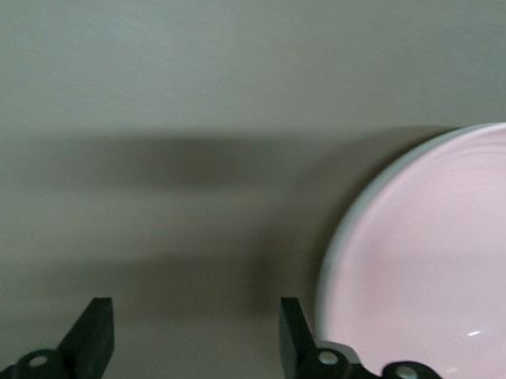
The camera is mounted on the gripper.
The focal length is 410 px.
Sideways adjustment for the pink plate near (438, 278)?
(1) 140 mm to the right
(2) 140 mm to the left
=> 1
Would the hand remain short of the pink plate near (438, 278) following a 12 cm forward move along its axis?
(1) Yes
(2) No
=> 2
